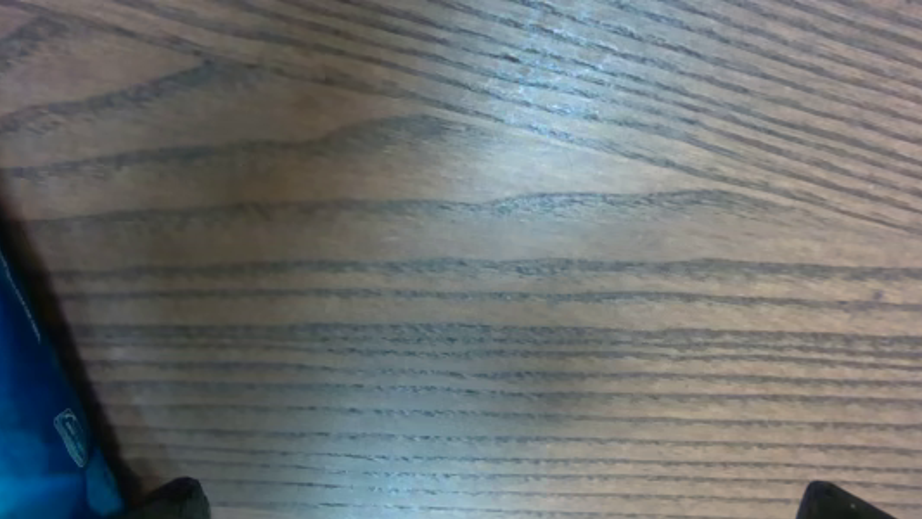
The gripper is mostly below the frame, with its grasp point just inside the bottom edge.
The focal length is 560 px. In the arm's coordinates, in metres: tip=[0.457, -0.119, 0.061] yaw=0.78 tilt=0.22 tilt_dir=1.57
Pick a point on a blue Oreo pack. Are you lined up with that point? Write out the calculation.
Blue Oreo pack: at (28, 492)
Spot straight below the gripper: (454, 362)
Offset right in the picture ≈ -0.097 m
Offset up in the picture ≈ -0.016 m
Picture right, in the arm's axes = (cos(yaw), sin(yaw)) = (cos(0.78), sin(0.78)) = (0.711, 0.703)
Picture up, in the arm's axes = (-sin(yaw), cos(yaw)) = (-0.703, 0.711)
Move = offset right · picture right + offset up · picture up = -0.097 · (0.711, 0.703) + (-0.016) · (-0.703, 0.711) = (-0.058, -0.080) m
Target = tip + move = (0.457, -0.119) + (-0.058, -0.080) = (0.399, -0.199) m
Distance to move = √((-0.058)² + (-0.080)²) = 0.099 m
Lined up (within 0.02 m)? 0.099 ≥ 0.02, so no
